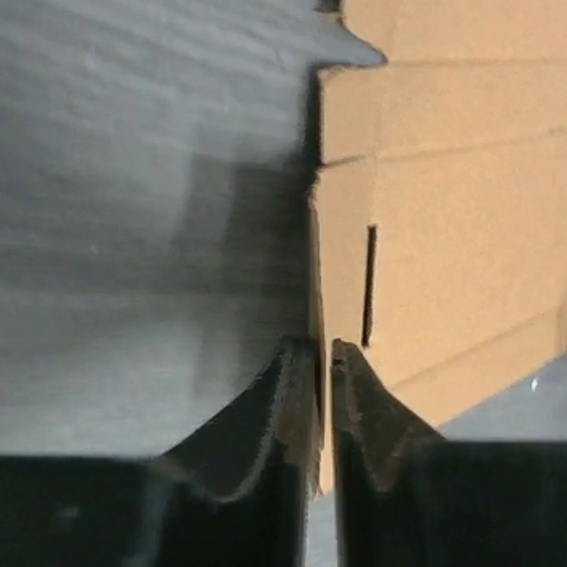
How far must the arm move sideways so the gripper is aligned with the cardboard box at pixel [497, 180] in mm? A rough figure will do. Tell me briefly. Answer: Estimate: 60 millimetres right.
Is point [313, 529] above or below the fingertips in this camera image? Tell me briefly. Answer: Point [313, 529] appears below the fingertips in the camera image.
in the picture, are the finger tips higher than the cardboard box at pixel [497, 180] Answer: No.
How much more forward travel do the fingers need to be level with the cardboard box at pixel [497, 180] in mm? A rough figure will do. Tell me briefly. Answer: Looks like 80 millimetres.
